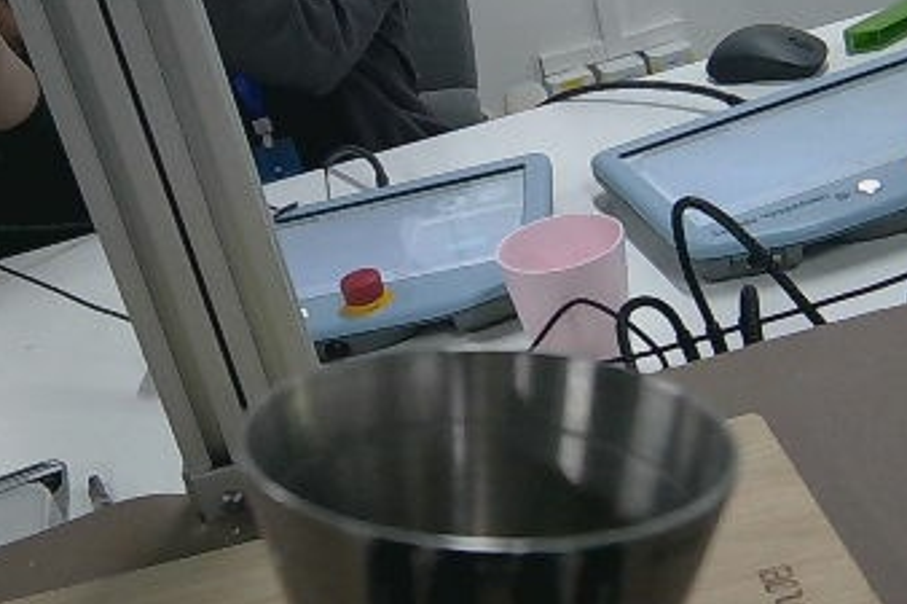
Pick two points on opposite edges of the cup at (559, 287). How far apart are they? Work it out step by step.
Physical span ≈ 6.7 cm
Edge pixels: (508, 287), (626, 287)
Span in pixels = 626 - 508 = 118 px
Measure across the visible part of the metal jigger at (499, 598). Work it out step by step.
Physical span ≈ 3.5 cm
Edge pixels: (288, 598), (682, 598)
Span in pixels = 682 - 288 = 394 px
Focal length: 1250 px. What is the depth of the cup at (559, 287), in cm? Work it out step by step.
Depth = focal length * physical span / span in pixels = 1250 * 6.7 / 118 = 71.0 cm
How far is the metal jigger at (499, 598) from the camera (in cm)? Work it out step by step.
Depth = focal length * physical span / span in pixels = 1250 * 3.5 / 394 = 11.1 cm
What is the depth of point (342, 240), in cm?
96.0
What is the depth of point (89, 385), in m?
0.92
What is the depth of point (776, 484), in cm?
42.2
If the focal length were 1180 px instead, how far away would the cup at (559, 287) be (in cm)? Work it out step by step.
Depth = focal length * physical span / span in pixels = 1180 * 6.7 / 118 = 67.0 cm
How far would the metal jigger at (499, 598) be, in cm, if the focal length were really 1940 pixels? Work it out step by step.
Depth = focal length * physical span / span in pixels = 1940 * 3.5 / 394 = 17.2 cm
